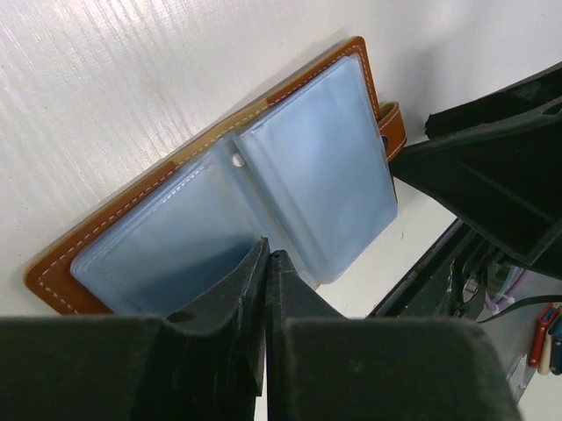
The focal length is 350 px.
To line up with the leather cover at (49, 280), the gripper must shift left.
By my estimate, the card holder at (290, 171) is 14cm from the camera.
In the left-right direction, the card holder at (290, 171) is displaced from the claw by 1cm to the right.
